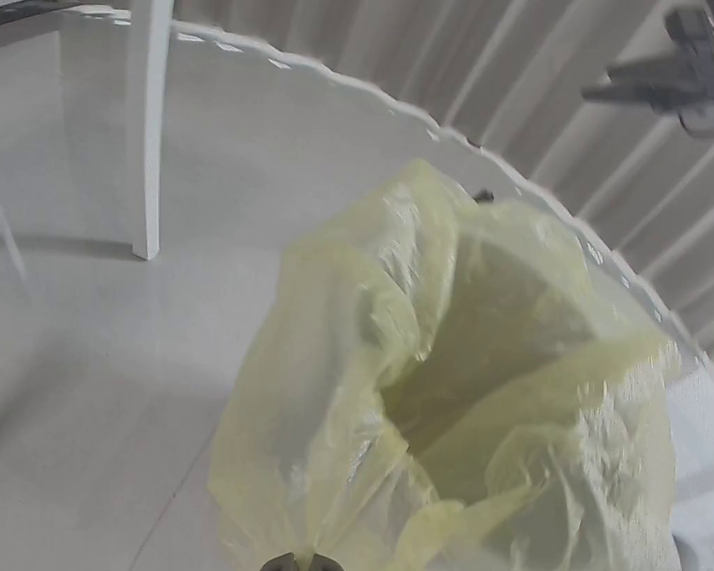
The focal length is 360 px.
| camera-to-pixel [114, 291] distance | 37cm |
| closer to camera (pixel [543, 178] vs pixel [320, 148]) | pixel [320, 148] |
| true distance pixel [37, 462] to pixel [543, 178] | 155cm |
